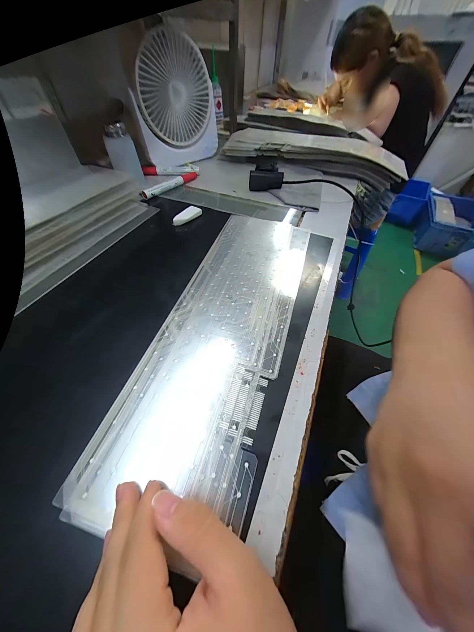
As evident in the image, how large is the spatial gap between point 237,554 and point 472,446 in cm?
13.7

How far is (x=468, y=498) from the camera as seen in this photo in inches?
4.00

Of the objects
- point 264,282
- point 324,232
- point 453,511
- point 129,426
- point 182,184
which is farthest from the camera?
point 182,184

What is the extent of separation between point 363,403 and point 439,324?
207 millimetres

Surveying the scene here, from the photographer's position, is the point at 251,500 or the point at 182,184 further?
the point at 182,184

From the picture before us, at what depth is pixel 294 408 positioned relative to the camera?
18.8 centimetres

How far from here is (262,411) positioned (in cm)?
18.6

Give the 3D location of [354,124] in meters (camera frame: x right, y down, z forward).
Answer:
(0.471, -0.766, 0.836)

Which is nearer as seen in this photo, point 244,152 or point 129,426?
point 129,426

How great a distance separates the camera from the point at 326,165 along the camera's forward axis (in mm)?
497

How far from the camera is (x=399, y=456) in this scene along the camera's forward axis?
0.424 ft

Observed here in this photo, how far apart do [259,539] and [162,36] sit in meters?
0.705

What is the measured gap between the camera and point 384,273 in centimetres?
174.1

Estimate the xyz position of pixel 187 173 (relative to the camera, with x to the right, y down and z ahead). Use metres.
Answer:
(-0.117, -0.335, 0.491)

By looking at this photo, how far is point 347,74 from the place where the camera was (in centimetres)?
107.9

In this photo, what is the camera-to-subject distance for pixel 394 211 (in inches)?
80.34

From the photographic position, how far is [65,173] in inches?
15.39

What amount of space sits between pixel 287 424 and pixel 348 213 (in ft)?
1.330

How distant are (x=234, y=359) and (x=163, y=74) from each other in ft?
1.867

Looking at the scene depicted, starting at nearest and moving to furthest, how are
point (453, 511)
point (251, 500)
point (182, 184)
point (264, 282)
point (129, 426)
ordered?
point (453, 511) < point (251, 500) < point (129, 426) < point (264, 282) < point (182, 184)

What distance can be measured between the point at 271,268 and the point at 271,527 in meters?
0.264

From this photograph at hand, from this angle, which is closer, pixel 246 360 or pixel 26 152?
pixel 246 360

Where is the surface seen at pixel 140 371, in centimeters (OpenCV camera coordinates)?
(-9.5, 5.5, 20.5)
